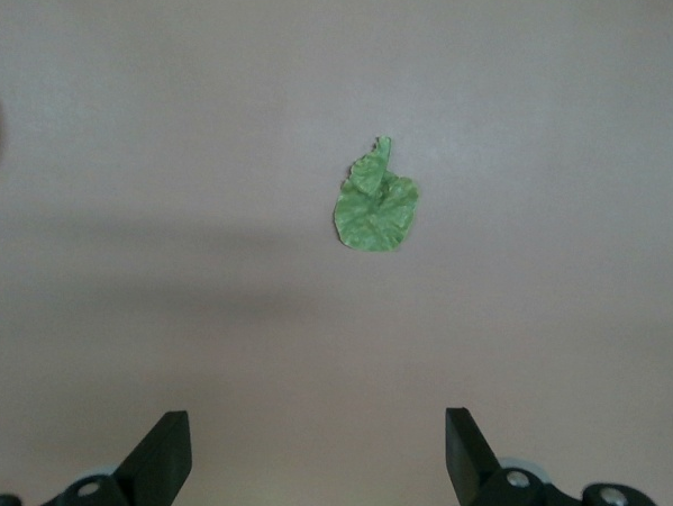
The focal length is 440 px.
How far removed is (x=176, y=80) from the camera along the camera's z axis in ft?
1.757

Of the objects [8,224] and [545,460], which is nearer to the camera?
[8,224]

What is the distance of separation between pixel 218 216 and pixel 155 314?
0.523 ft

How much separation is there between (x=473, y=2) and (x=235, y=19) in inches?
11.37

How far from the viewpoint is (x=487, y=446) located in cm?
12.0

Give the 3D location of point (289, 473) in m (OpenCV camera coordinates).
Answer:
(-0.069, 0.324, 0.632)

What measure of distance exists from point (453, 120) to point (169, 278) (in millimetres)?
421

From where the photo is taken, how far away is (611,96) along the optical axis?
542mm

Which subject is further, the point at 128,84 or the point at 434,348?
the point at 434,348

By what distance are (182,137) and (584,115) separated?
511 mm

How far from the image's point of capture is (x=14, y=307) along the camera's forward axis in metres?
0.584

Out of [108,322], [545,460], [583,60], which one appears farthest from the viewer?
[545,460]

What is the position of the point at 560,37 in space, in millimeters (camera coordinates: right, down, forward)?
(277, -267, 530)

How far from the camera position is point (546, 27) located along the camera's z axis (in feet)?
1.731

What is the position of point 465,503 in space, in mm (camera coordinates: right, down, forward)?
(38, 74, 125)

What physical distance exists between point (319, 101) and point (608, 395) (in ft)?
1.896

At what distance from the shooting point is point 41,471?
626mm

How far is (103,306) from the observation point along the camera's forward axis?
0.584 metres

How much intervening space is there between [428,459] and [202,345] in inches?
14.38

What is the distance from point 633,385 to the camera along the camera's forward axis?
613mm

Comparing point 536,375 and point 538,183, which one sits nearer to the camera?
point 538,183

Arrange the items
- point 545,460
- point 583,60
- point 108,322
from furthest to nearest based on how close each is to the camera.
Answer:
point 545,460, point 108,322, point 583,60

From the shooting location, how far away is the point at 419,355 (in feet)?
1.973
